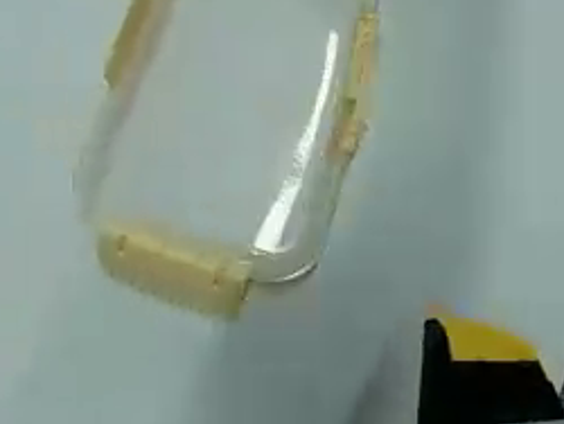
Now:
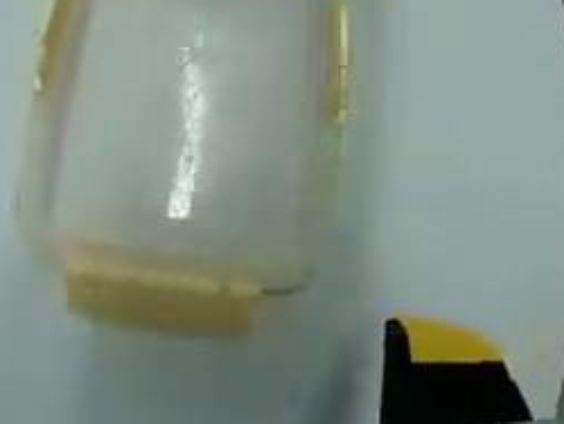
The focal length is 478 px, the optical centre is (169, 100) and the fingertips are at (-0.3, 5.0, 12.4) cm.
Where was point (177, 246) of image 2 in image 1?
[192, 231]
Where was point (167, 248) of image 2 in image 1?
[186, 229]
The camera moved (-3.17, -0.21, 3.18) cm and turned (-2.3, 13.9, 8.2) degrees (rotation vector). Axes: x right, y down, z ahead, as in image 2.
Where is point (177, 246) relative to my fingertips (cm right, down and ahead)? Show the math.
In image 1: (192, 231)
Lens distortion: small
With the camera's turn undone = (192, 231) rotated by (2.3, -13.9, -8.2) degrees = (93, 216)
Parallax in x = 93 - 177 = -84 px
Pixels from centre = 93 - 169 = -76 px
Depth = (focal length · move right - pixels from centre · move ahead) / parallax = (478 · (-3.17) - (-76) · 3.18) / (-84) = (-1515.26 - (-241.68)) / (-84) = -1273.58 / (-84) = 15.2 cm
Right of the camera ≈ 0.3 cm
Down from the camera ≈ 4.8 cm
Offset = (right, down, depth) - fingertips = (0.3, 4.8, 15.2) - (-0.3, 5.0, 12.4) = (0.6, -0.2, 2.8) cm
Between the fingers? no
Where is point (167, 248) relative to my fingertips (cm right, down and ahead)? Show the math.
In image 1: (186, 229)
Lens distortion: small
With the camera's turn undone = (186, 229) rotated by (2.3, -13.9, -8.2) degrees = (87, 215)
Parallax in x = 87 - 167 = -80 px
Pixels from centre = 87 - 169 = -82 px
Depth = (focal length · move right - pixels from centre · move ahead) / parallax = (478 · (-3.17) - (-82) · 3.18) / (-80) = (-1515.26 - (-260.76)) / (-80) = -1254.5 / (-80) = 15.7 cm
Right of the camera ≈ -0.1 cm
Down from the camera ≈ 5.1 cm
Offset = (right, down, depth) - fingertips = (-0.1, 5.1, 15.7) - (-0.3, 5.0, 12.4) = (0.2, 0.1, 3.3) cm
Between the fingers? no
